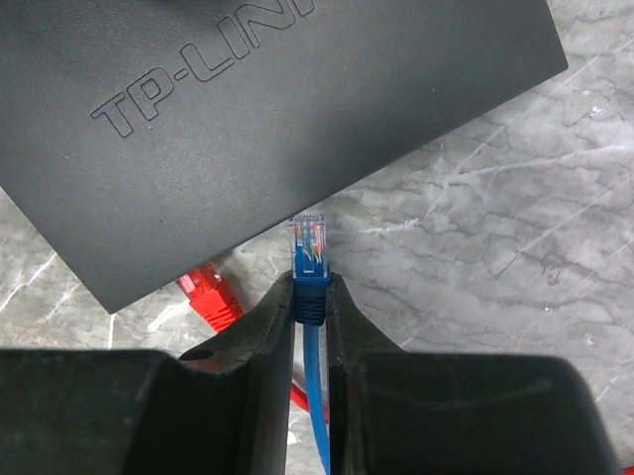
Q: Is the surface at 568,337 less than 0.3 m from the camera? Answer in JSON.
A: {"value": true}
Q: Is the surface at 545,218 less than 0.074 m from the camera? Answer in JSON.
A: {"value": false}
Q: Is the surface at 231,203 less than 0.2 m from the camera? Answer in JSON.
A: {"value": true}
Q: Is the surface at 572,292 less than 0.095 m from the camera? Answer in JSON.
A: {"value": false}
Q: Is the surface at 225,306 less than 0.33 m from the camera? Answer in JSON.
A: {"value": true}
Q: Is the surface at 346,302 less than 0.2 m from the camera? Answer in JSON.
A: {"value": true}
Q: Could you estimate how far the surface at 232,331 is from the camera? Use metres. Answer in JSON.
A: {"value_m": 0.090}
